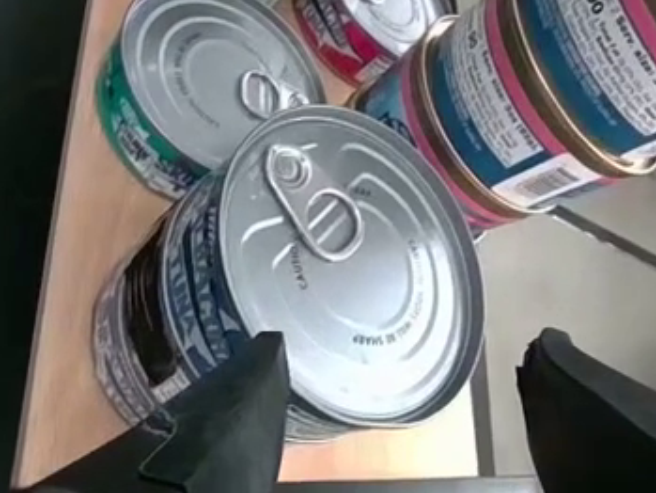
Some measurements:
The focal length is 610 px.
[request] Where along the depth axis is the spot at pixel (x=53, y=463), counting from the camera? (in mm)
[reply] 183 mm.
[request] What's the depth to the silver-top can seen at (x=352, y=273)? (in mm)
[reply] 154 mm.
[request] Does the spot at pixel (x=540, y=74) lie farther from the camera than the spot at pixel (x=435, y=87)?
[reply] No.
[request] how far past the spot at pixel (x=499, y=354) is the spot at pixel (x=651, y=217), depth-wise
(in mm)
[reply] 963 mm.
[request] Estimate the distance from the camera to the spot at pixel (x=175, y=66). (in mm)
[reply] 222 mm.
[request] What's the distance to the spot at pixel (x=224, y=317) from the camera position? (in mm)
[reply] 134 mm.
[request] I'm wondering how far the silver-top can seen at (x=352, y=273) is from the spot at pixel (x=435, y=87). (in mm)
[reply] 91 mm.
